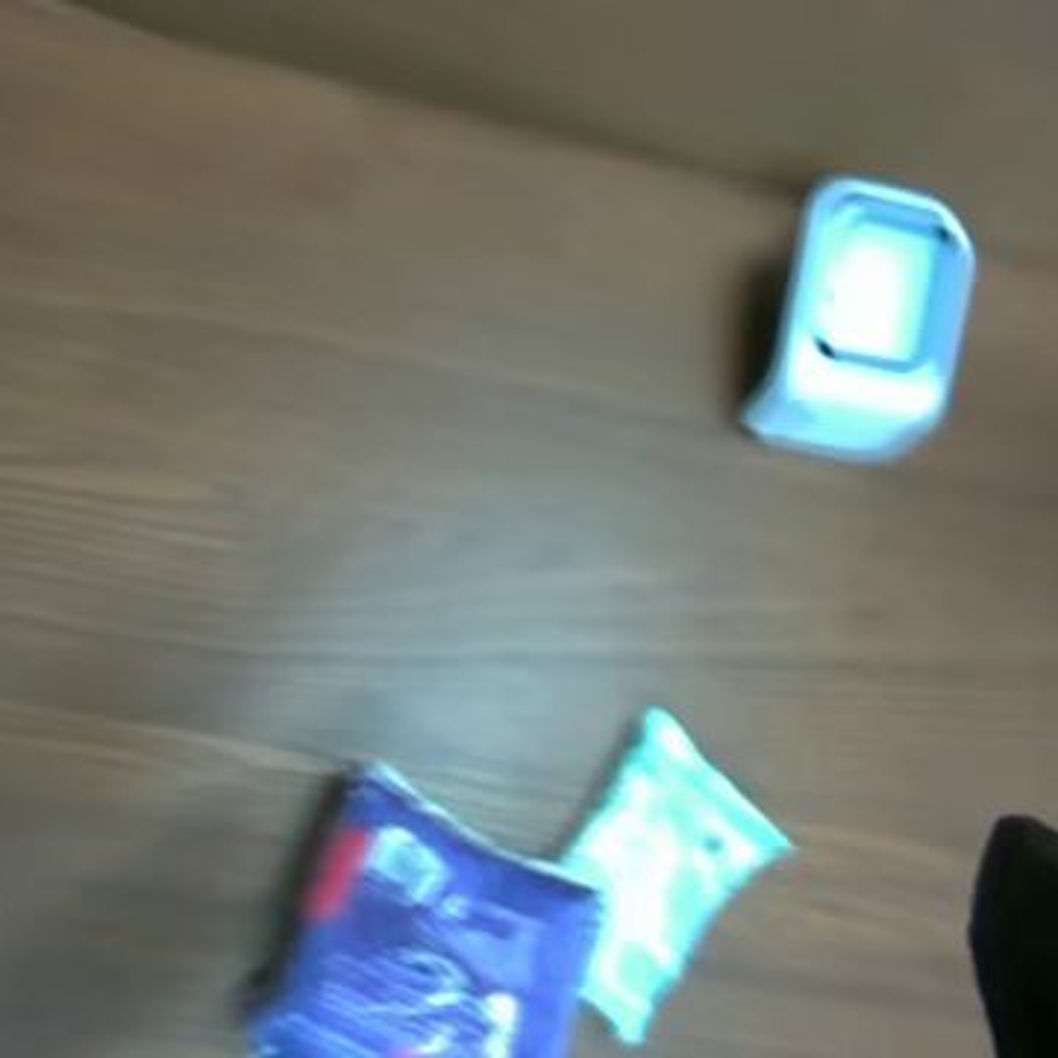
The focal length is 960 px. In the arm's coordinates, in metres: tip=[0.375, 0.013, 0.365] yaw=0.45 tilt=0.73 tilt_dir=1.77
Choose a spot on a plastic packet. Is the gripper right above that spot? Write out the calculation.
Plastic packet: at (677, 839)
Going straight down, the gripper lands at: (283, 796)
Offset right in the picture ~ 0.187 m
Offset up in the picture ~ -0.018 m
Picture right, in the arm's axes = (cos(yaw), sin(yaw)) = (cos(0.45), sin(0.45)) = (0.900, 0.435)
Picture up, in the arm's axes = (-sin(yaw), cos(yaw)) = (-0.435, 0.900)
Move = offset right * picture right + offset up * picture up = 0.187 * (0.900, 0.435) + (-0.018) * (-0.435, 0.900) = (0.176, 0.065) m
New position = tip + move = (0.375, 0.013) + (0.176, 0.065) = (0.551, 0.078) m
Length of the move = sqrt(0.176**2 + 0.065**2) = 0.188 m
Lined up (within 0.02 m)? 0.188 >= 0.02, so no
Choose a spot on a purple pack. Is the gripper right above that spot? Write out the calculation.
Purple pack: at (442, 950)
Going straight down, the gripper lands at: (283, 796)
Offset right in the picture ~ 0.063 m
Offset up in the picture ~ -0.060 m
Picture right, in the arm's axes = (cos(yaw), sin(yaw)) = (cos(0.45), sin(0.45)) = (0.900, 0.435)
Picture up, in the arm's axes = (-sin(yaw), cos(yaw)) = (-0.435, 0.900)
Move = offset right * picture right + offset up * picture up = 0.063 * (0.900, 0.435) + (-0.060) * (-0.435, 0.900) = (0.083, -0.027) m
New position = tip + move = (0.375, 0.013) + (0.083, -0.027) = (0.458, -0.014) m
Length of the move = sqrt(0.083**2 + (-0.027)**2) = 0.087 m
Lined up (within 0.02 m)? 0.087 >= 0.02, so no
